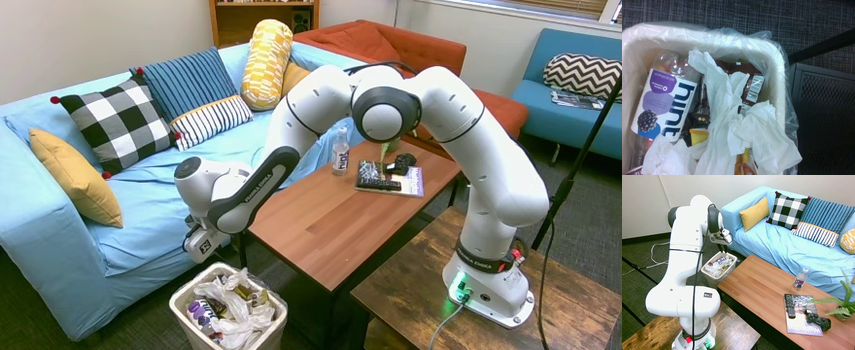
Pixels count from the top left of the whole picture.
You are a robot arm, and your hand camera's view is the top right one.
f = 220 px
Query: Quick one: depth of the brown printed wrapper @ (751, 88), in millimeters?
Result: 339
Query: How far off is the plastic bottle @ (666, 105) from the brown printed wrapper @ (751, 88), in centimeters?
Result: 13.1
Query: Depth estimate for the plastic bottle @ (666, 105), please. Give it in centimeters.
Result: 32.8
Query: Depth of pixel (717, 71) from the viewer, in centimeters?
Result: 31.0
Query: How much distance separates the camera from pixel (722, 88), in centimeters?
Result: 31.2
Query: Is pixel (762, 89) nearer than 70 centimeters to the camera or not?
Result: Yes.
